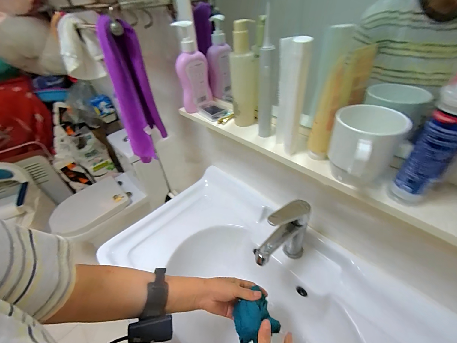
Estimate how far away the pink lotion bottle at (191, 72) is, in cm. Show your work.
Edges: (182, 20), (197, 111)
True size ~ 22.8 cm
Size in pixels = sqrt((197 - 182)**2 + (111 - 20)**2) = 92 px
Focal length ~ 210 px
Depth = focal length * true size / size in pixels = 210 * 22.8 / 92 = 52.0 cm
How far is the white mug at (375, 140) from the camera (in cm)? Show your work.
Edges: (332, 130), (410, 130)
True size ~ 11.4 cm
Size in pixels = 410 - 332 = 78 px
Depth = focal length * true size / size in pixels = 210 * 11.4 / 78 = 30.7 cm
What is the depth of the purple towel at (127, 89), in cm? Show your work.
Edges: (106, 14), (150, 161)
True size ~ 44.1 cm
Size in pixels = sqrt((150 - 106)**2 + (161 - 14)**2) = 153 px
Depth = focal length * true size / size in pixels = 210 * 44.1 / 153 = 60.5 cm
